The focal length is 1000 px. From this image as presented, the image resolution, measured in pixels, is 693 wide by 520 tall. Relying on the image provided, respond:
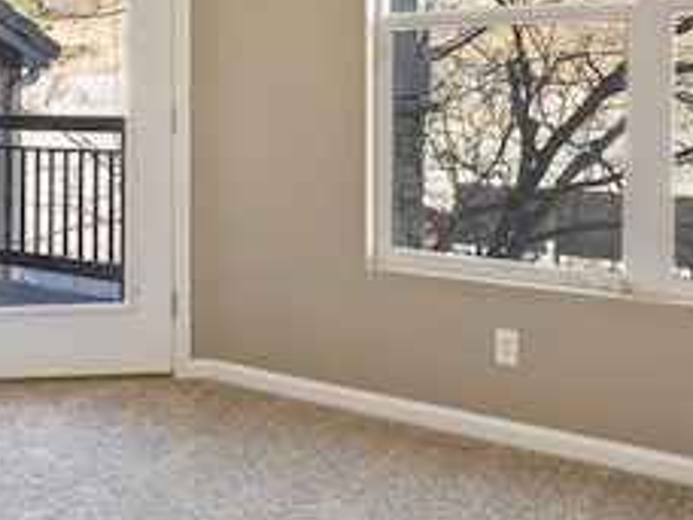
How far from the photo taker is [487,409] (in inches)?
134

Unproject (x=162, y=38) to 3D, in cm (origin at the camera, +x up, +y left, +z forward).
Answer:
(84, 70, 368)

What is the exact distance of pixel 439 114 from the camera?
3.44 metres

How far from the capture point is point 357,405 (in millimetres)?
3625

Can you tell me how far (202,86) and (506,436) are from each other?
5.33ft

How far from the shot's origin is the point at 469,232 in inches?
136

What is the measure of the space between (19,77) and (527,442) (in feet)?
7.03

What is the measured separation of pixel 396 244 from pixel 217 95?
2.91 ft

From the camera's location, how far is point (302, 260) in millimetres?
3693

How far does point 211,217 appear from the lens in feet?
12.6

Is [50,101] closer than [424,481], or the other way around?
[424,481]

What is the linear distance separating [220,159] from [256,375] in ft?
2.69

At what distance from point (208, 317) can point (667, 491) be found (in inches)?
65.8

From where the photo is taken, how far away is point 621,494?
3.01 m

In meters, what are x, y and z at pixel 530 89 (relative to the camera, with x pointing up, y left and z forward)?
(0.55, -0.56, 3.28)

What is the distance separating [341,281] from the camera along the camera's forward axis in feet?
11.9

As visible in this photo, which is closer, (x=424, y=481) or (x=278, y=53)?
(x=424, y=481)

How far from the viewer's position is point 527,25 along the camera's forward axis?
3.25m

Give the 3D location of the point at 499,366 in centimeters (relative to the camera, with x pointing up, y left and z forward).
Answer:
(-32, -46, 337)

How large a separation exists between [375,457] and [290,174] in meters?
1.06
